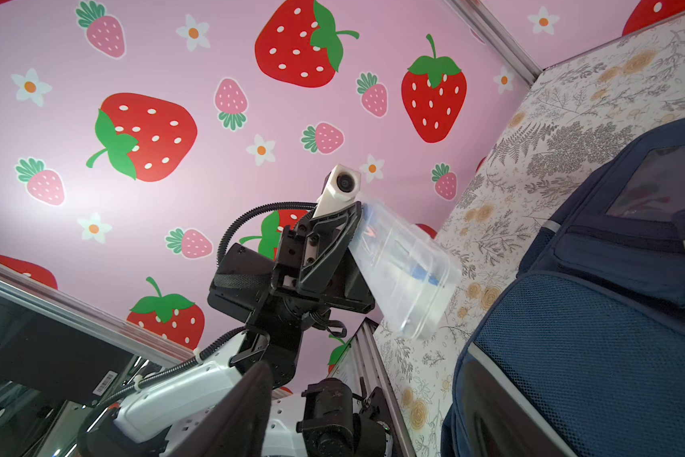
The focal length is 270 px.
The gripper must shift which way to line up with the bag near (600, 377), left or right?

Right

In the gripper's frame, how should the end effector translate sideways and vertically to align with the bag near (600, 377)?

157 mm right; 79 mm down

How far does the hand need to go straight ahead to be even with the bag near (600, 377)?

About 53 mm

